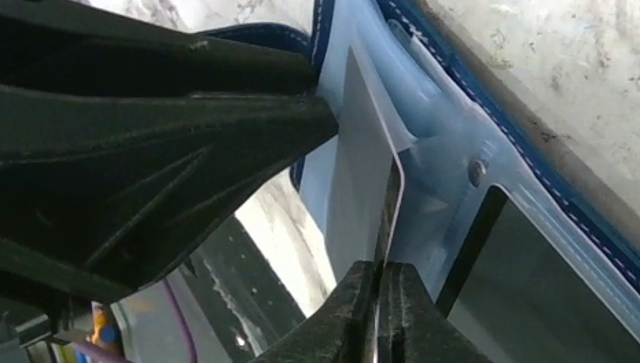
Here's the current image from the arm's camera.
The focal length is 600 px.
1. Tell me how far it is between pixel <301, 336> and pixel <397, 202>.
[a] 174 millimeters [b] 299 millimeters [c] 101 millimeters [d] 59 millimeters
d
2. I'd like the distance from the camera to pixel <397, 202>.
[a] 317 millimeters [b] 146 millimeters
b
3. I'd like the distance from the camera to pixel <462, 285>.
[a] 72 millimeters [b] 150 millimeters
b
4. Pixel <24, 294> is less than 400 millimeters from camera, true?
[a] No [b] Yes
b
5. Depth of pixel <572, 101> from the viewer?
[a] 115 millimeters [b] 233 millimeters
a
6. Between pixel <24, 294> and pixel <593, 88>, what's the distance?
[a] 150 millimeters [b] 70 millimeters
a
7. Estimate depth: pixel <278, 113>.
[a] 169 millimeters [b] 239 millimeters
a
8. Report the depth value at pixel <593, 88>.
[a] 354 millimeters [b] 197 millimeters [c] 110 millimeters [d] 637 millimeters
c
